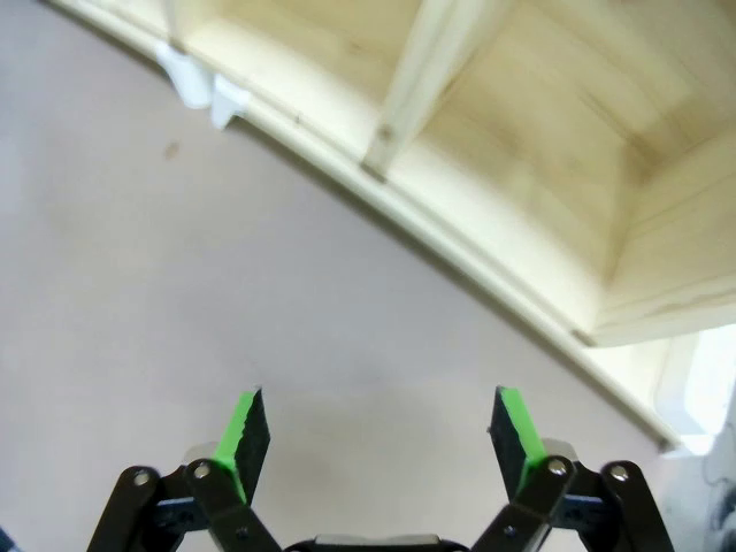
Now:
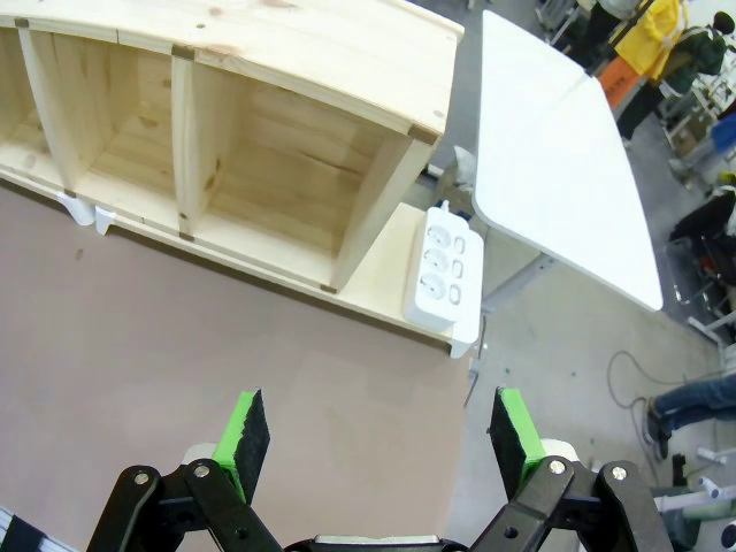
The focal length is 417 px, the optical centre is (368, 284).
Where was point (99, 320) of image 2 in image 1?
[176, 269]
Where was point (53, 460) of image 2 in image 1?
[55, 468]
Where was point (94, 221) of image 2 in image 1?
[211, 102]
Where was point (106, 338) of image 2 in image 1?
[180, 305]
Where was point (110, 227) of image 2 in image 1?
[235, 119]
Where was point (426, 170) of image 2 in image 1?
hidden
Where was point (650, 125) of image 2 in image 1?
out of view
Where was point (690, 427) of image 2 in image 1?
out of view
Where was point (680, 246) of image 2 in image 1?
out of view
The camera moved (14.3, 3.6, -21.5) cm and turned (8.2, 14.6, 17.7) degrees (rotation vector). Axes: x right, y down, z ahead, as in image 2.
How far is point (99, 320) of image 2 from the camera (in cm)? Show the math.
In image 1: (176, 269)
Lens distortion: too large to triangulate
Estimated depth ~ 45.4 cm
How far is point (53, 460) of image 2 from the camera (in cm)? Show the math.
In image 1: (55, 468)
Lens distortion: too large to triangulate
Estimated depth ~ 36.0 cm
